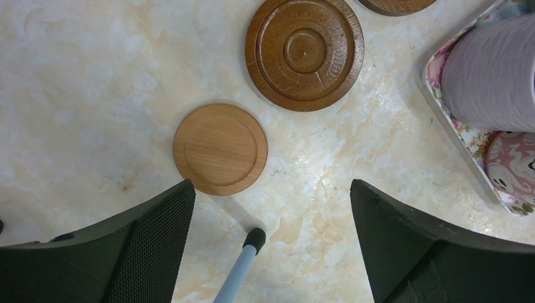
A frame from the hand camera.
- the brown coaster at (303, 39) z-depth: 248 millimetres
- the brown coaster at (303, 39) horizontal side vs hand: Right
